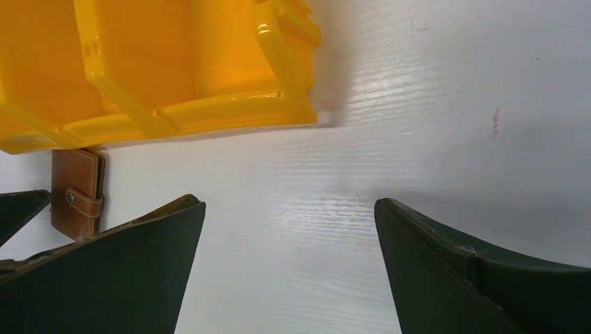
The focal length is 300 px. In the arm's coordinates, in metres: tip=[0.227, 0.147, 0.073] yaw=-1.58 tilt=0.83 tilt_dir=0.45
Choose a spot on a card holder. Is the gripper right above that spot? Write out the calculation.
Card holder: at (77, 163)
Where the gripper would land: (331, 179)
Offset right in the image ~ -0.271 m
Offset up in the image ~ -0.006 m, after correcting for the viewing angle (in raw pixels, the point is above the landing spot)
Image right, in the arm's axes = (cos(yaw), sin(yaw)) = (cos(-1.58), sin(-1.58)) = (-0.009, -1.000)
Image up, in the arm's axes = (-sin(yaw), cos(yaw)) = (1.000, -0.009)
Move = offset right * image right + offset up * image up = -0.271 * (-0.009, -1.000) + (-0.006) * (1.000, -0.009) = (-0.004, 0.271) m
Target = tip + move = (0.227, 0.147) + (-0.004, 0.271) = (0.223, 0.418) m
Length of the move = sqrt((-0.004)**2 + 0.271**2) = 0.271 m
Lined up (within 0.02 m)? 0.271 >= 0.02, so no
